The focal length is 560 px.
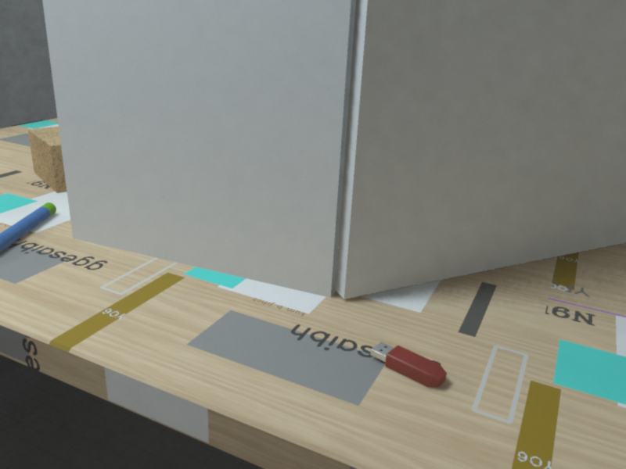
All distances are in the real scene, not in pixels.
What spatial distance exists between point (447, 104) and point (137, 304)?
267 millimetres

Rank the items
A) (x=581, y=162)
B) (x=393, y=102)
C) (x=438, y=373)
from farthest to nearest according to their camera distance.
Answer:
(x=581, y=162) > (x=393, y=102) > (x=438, y=373)

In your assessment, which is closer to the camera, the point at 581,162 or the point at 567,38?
the point at 567,38

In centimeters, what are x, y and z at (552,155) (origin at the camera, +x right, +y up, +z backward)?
(20.0, 6.6, -46.8)

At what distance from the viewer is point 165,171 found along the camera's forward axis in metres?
0.45

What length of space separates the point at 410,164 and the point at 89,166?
0.883 feet

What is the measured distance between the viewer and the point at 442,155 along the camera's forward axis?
41.7 cm

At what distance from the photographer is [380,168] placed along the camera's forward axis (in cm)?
39.7

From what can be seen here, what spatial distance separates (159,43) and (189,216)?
0.13 meters

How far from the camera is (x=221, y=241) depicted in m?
0.45

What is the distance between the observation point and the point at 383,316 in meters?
0.41

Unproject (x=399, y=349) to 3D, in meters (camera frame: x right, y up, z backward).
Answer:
(0.055, -0.073, -0.355)

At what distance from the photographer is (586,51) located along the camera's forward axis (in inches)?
17.37

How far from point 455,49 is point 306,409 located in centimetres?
25.8

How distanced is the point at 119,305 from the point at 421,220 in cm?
23.4

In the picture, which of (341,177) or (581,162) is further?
(581,162)

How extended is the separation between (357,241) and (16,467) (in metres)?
1.23

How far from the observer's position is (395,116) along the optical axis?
38.6cm

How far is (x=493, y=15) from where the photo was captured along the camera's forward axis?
0.39 m

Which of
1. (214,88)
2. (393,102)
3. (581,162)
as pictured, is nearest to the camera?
(393,102)

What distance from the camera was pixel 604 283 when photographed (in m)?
0.48

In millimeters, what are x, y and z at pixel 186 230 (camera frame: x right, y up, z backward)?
(-104, 3, -462)
